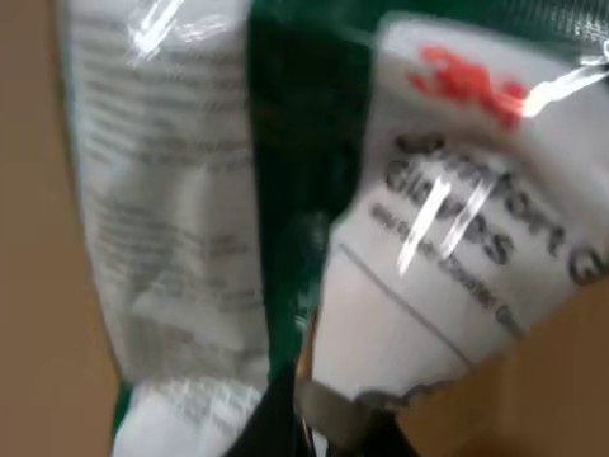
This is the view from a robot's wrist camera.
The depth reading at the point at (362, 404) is 7 cm.
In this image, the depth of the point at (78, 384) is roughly 35 cm.
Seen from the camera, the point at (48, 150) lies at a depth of 30 cm.
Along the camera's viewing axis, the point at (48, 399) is 34 cm out.
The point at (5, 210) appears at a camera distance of 30 cm.
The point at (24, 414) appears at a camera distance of 33 cm.
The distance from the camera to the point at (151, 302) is 14 cm.
